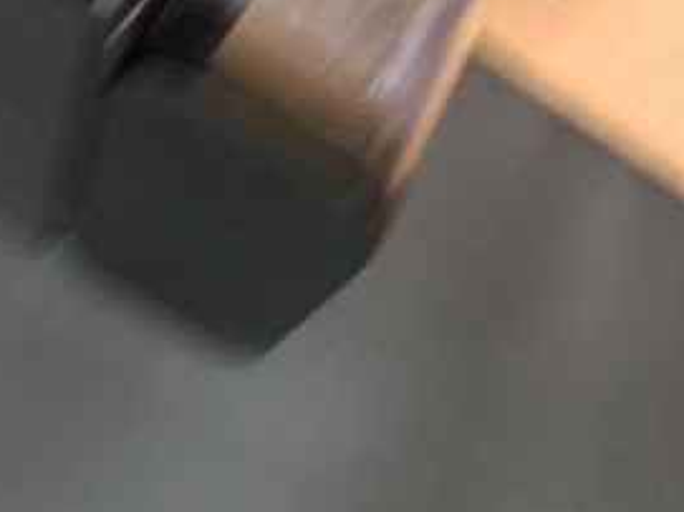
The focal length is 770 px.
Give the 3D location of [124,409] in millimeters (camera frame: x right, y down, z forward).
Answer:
(-98, 70, 350)

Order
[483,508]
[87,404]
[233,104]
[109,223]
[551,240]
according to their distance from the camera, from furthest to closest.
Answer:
[551,240] → [483,508] → [87,404] → [109,223] → [233,104]

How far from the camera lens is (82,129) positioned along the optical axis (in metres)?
0.20

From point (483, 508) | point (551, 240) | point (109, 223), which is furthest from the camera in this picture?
point (551, 240)

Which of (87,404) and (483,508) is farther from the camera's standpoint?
(483,508)

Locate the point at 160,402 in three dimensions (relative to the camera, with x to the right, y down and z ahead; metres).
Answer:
(-0.084, 0.068, 0.358)

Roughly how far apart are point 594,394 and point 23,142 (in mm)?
365

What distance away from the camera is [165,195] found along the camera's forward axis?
0.672 ft

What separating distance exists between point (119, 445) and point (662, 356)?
34.0cm

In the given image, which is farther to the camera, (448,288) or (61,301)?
(448,288)

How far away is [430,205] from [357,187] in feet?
0.92

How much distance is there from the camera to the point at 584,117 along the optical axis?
0.54 metres

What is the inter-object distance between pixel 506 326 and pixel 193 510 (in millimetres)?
209

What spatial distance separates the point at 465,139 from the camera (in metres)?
0.50

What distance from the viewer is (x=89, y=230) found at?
0.764 feet

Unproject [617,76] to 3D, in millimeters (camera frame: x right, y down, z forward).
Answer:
(178, -116, 504)

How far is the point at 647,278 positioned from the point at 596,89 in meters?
0.13

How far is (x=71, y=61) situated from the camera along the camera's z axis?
17.6 centimetres

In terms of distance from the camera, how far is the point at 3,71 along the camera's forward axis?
7.43 inches

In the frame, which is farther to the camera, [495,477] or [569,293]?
[569,293]

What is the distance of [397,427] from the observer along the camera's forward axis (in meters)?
0.40

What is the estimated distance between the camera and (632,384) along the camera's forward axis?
1.569 ft
